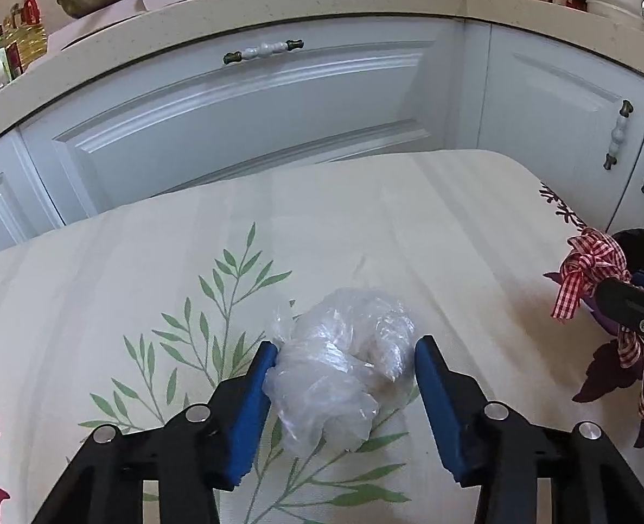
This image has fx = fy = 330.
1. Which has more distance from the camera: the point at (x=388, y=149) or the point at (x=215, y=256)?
The point at (x=388, y=149).
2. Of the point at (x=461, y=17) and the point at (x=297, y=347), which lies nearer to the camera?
The point at (x=297, y=347).
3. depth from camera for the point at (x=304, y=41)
Approx. 0.426 meters.
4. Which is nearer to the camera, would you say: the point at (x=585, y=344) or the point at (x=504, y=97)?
The point at (x=585, y=344).
